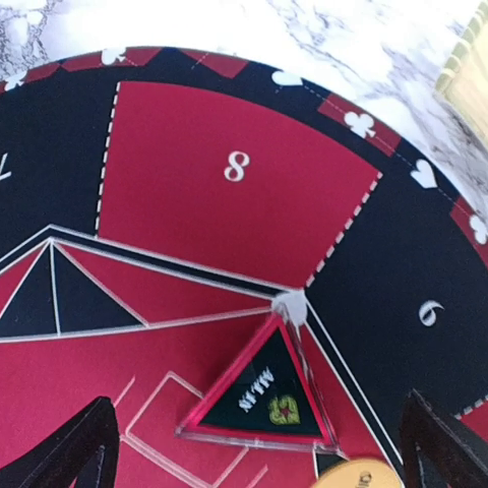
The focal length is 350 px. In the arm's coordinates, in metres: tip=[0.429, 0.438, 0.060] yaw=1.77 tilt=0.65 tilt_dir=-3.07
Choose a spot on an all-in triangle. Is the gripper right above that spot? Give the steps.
All-in triangle: at (263, 404)
Going straight down, the gripper lands at: (250, 389)
Error right in the picture ~ 0.006 m
Error up in the picture ~ -0.007 m
Picture right, in the arm's axes = (cos(yaw), sin(yaw)) = (cos(1.77), sin(1.77)) = (-0.198, 0.980)
Picture up, in the arm's axes = (-sin(yaw), cos(yaw)) = (-0.980, -0.198)
Move = error right * picture right + error up * picture up = 0.006 * (-0.198, 0.980) + (-0.007) * (-0.980, -0.198) = (0.006, 0.007) m
Target = tip + move = (0.429, 0.438) + (0.006, 0.007) = (0.435, 0.445) m
Length of the move = sqrt(0.006**2 + 0.007**2) = 0.009 m
Lined up (within 0.02 m)? 0.009 < 0.02, so yes
